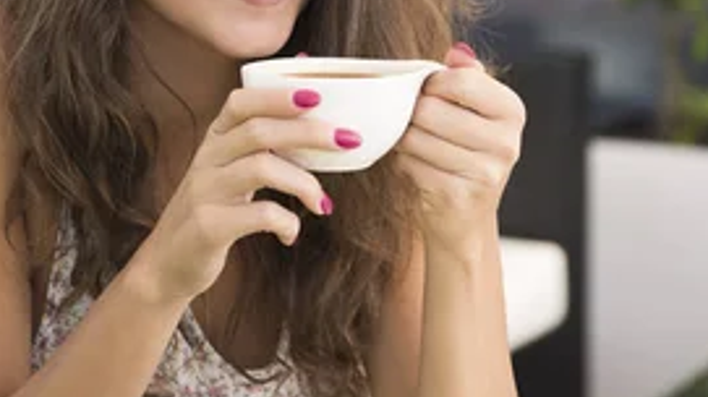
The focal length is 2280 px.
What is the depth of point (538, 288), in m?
3.570
